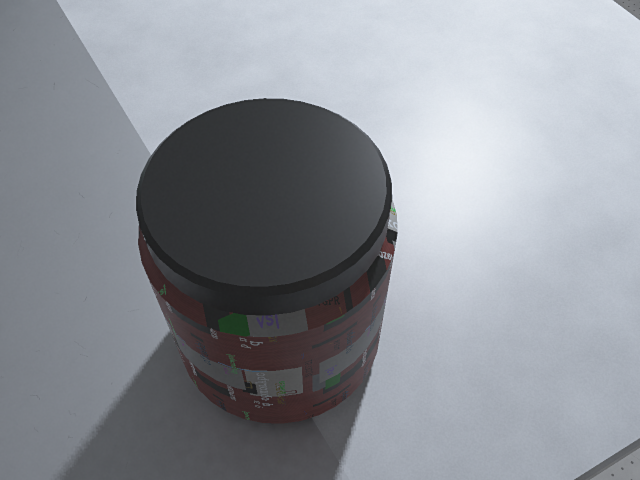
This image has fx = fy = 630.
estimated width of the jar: 8.0 cm
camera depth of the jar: 18.2 cm
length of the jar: 12.2 cm
